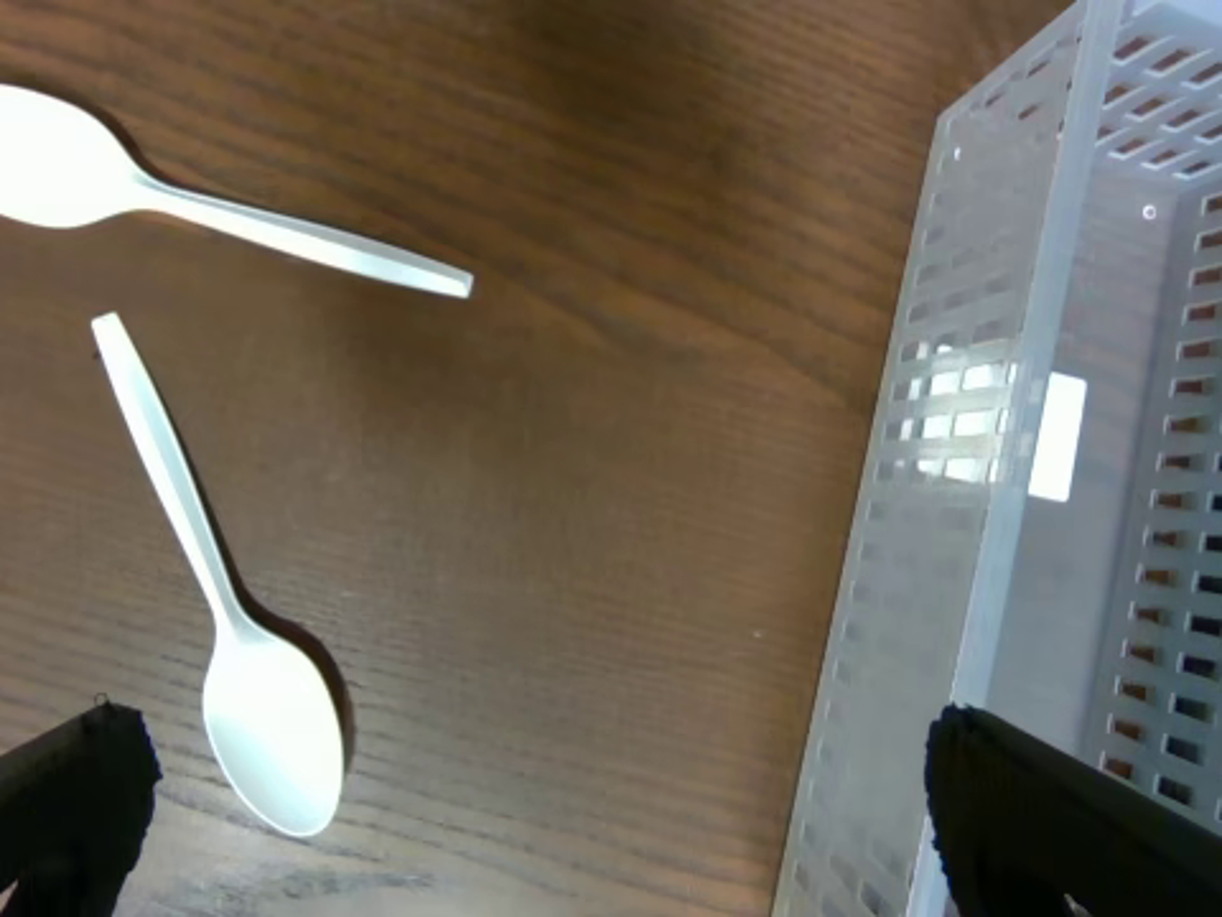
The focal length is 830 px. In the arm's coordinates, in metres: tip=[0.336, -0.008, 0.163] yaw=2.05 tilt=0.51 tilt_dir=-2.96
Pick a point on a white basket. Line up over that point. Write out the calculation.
White basket: pixel (1093, 589)
Going straight down, the gripper lands at: (436, 581)
Error right in the image ≈ 0.239 m
Error up in the image ≈ -0.005 m
Image right, in the arm's axes = (cos(yaw), sin(yaw)) = (cos(2.05), sin(2.05)) = (-0.461, 0.887)
Image up, in the arm's axes = (-sin(yaw), cos(yaw)) = (-0.887, -0.461)
Move = error right × image right + error up × image up = 0.239 × (-0.461, 0.887) + (-0.005) × (-0.887, -0.461) = (-0.106, 0.214) m
New position = tip + move = (0.336, -0.008) + (-0.106, 0.214) = (0.230, 0.206) m
Distance to move = √((-0.106)² + 0.214²) = 0.239 m
Lined up to begin with (within 0.02 m)? 0.239 ≥ 0.02, so no
